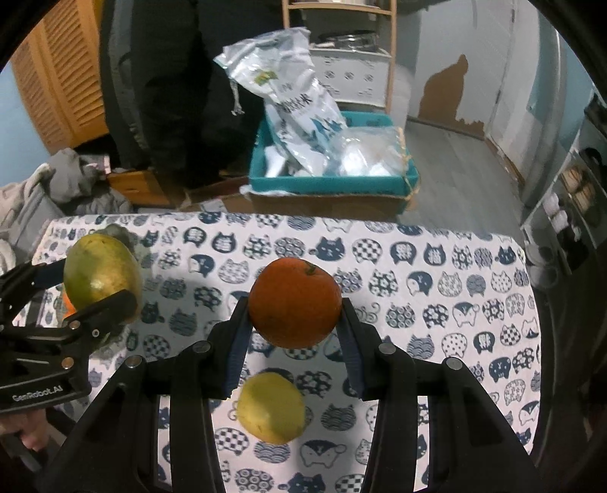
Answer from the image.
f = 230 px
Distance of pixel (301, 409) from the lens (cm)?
18.3 centimetres

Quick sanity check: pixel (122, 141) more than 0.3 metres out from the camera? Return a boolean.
True

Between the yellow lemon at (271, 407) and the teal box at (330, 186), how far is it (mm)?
389 millimetres

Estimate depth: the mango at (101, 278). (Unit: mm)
108 millimetres

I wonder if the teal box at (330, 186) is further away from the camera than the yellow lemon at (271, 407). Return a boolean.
True

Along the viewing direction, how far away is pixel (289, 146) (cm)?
47.4 centimetres

